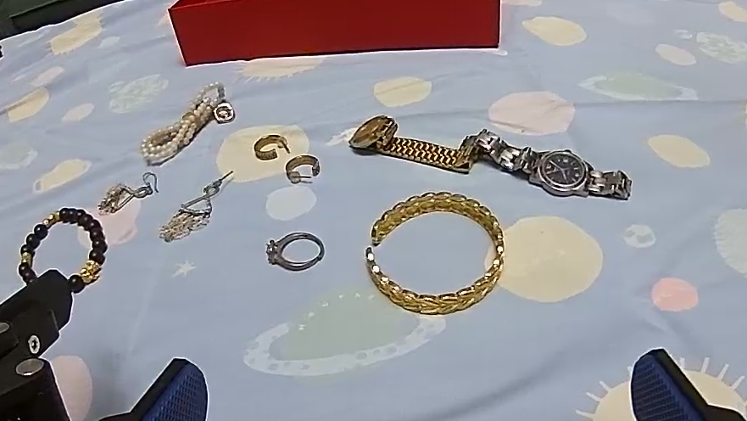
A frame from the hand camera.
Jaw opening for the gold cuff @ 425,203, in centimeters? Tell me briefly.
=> In reality, the gold cuff @ 425,203 is 5.7cm wide.
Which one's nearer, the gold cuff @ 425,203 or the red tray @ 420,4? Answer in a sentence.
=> The gold cuff @ 425,203 and the red tray @ 420,4 differ in depth, and the closer of them is the gold cuff.
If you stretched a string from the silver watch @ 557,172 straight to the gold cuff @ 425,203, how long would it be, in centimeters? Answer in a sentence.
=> The distance separating the silver watch @ 557,172 and the gold cuff @ 425,203 is roughly 6.3cm.
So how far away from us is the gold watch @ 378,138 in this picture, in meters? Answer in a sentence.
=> The distance from the camera to the gold watch @ 378,138 is 0.261m.
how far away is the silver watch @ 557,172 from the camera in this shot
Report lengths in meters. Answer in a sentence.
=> The estimated depth of the silver watch @ 557,172 from the camera is 0.237m.
